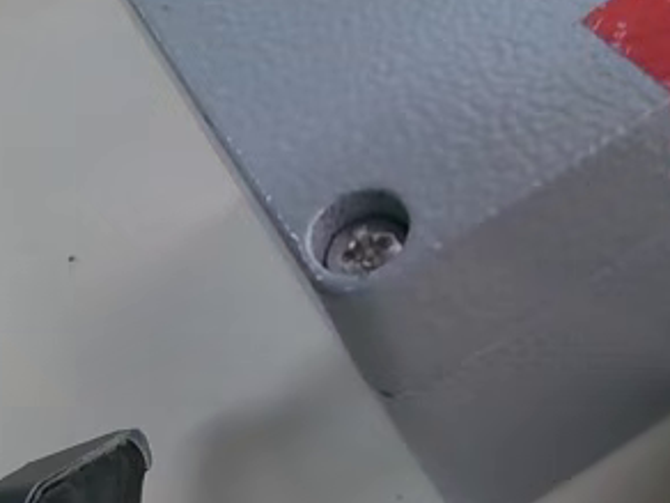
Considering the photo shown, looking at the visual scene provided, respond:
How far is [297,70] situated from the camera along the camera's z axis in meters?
0.07

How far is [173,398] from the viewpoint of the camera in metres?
0.13

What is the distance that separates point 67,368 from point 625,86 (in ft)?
0.33

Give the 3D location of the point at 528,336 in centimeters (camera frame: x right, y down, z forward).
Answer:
(1.7, 0.7, 7.5)

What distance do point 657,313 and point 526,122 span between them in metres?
0.03

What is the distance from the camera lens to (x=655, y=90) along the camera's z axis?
0.06 meters

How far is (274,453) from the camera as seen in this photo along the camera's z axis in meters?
0.12

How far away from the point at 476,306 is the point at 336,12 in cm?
2.7

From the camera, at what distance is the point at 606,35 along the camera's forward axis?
6.7 centimetres

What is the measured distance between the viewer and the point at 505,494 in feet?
0.33

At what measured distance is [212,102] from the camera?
0.241 ft

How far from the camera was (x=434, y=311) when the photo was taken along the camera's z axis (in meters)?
0.07

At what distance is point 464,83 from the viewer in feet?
0.22

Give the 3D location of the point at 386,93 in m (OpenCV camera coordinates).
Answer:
(0.004, -0.012, 0.069)

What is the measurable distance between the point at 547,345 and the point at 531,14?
0.090 ft

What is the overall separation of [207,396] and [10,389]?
0.03 meters

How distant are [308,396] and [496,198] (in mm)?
69

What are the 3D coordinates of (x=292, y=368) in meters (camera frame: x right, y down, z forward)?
(-0.006, 0.017, 0.128)
